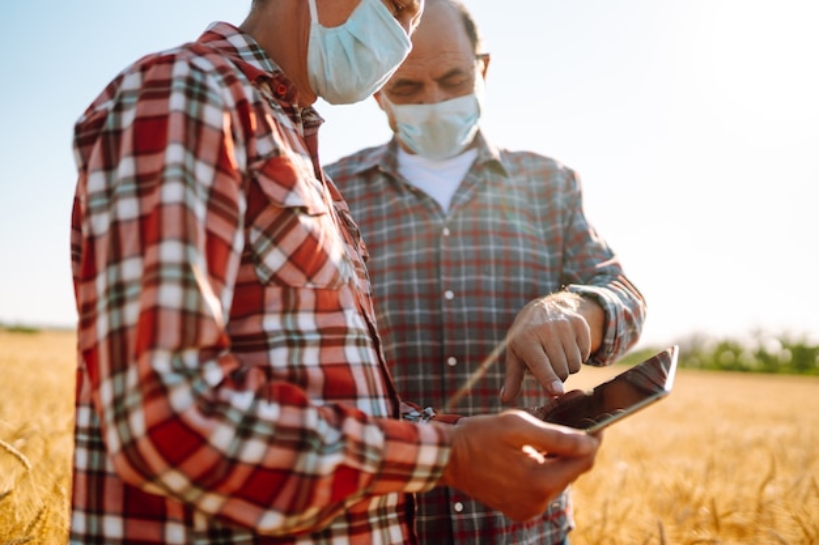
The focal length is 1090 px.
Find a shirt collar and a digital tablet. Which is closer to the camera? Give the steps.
Shirt collar: pixel (391, 156), depth ≈ 181.7 cm
Digital tablet: pixel (615, 395), depth ≈ 128.5 cm
Depths: 128.5 < 181.7
Closer: digital tablet
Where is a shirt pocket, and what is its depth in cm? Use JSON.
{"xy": [293, 229], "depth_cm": 115.8}
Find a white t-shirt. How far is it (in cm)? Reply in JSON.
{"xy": [436, 173], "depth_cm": 183.0}
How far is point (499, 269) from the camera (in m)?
1.691
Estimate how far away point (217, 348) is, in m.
1.084
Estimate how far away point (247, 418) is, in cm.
107.5
